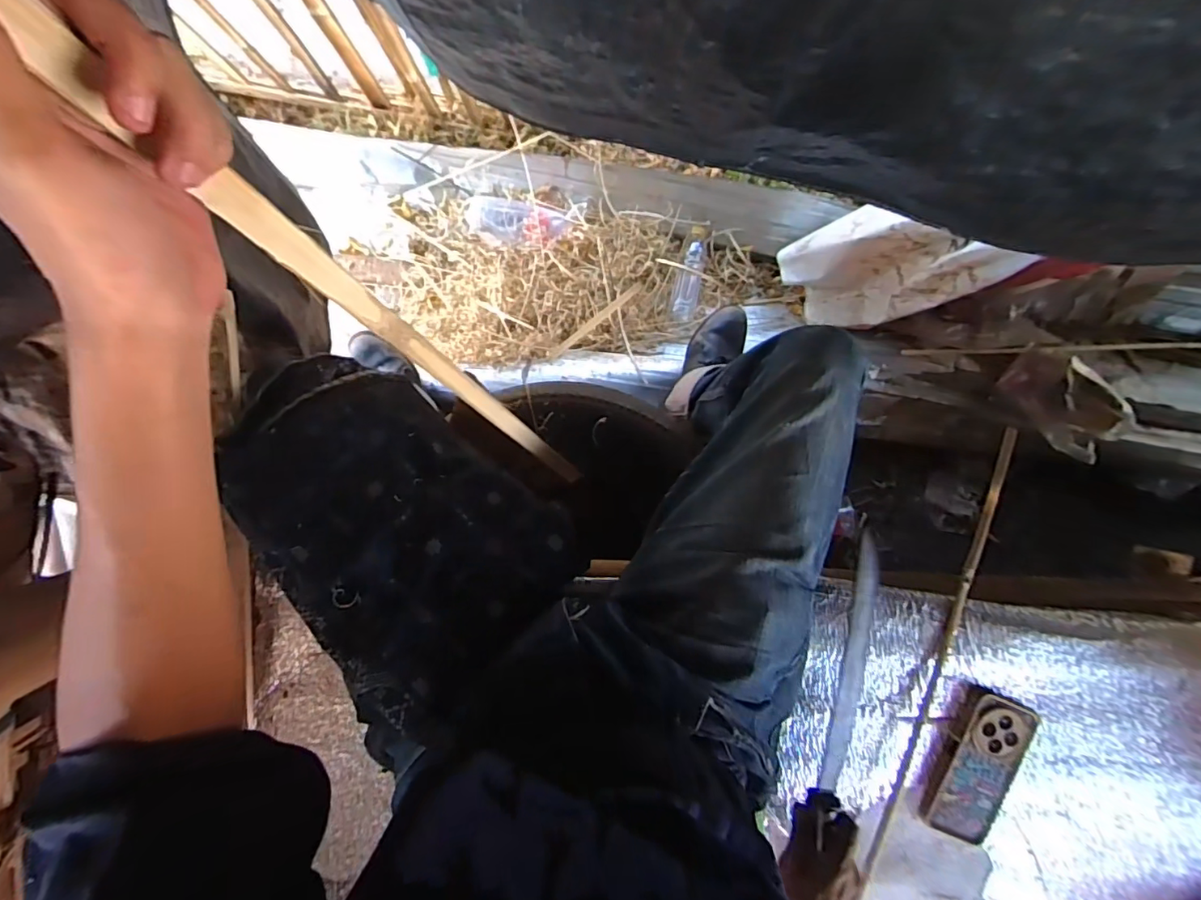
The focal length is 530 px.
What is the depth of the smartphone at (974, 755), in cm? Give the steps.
Edges: (1008, 698), (948, 835)
Physical size across the line of sight ≈ 17.5 cm
Apparent size = √((1008 - 948)² + (835 - 698)²) = 150 px
Distance from the camera = focal length × physical size / apparent size = 530 × 17.5 / 150 = 61.8 cm
